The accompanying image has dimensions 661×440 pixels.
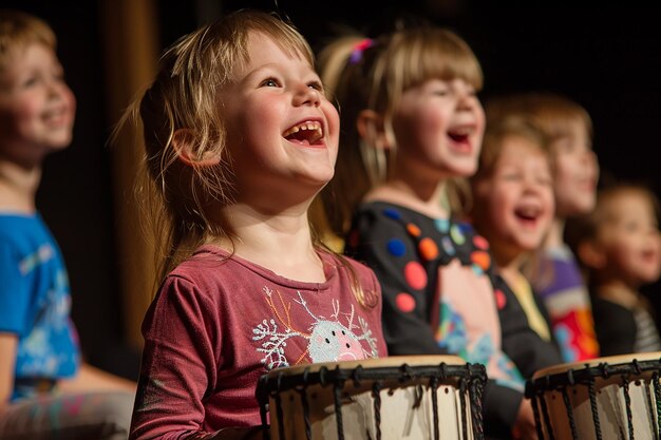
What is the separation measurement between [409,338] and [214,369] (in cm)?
116

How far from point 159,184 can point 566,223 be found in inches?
178

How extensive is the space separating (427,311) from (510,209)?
1.15 m

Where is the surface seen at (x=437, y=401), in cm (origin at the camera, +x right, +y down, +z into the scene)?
(15, 26, 303)

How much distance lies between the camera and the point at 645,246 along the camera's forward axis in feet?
25.2

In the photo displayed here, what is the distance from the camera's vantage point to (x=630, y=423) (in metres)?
3.37

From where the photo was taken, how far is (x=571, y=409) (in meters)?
3.44

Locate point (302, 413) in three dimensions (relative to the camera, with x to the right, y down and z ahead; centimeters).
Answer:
(-4, 27, 298)

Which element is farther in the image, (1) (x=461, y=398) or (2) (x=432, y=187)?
(2) (x=432, y=187)

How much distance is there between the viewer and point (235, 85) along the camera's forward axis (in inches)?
147

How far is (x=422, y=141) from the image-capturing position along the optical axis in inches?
199

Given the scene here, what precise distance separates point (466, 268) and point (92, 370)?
1.63m

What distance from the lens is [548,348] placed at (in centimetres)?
534

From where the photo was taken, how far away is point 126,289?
912 cm

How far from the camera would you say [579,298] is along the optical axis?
22.4 feet

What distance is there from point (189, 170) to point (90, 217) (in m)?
5.41

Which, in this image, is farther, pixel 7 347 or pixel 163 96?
pixel 7 347

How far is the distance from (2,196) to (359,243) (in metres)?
1.44

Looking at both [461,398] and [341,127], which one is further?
[341,127]

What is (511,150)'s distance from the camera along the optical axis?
19.6ft

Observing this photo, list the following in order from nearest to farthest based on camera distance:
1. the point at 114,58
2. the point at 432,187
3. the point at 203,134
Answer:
the point at 203,134
the point at 432,187
the point at 114,58

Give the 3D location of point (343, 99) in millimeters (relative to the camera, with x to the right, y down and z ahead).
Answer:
(34, -310, 5402)

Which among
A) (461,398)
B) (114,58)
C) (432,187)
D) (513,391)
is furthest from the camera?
(114,58)
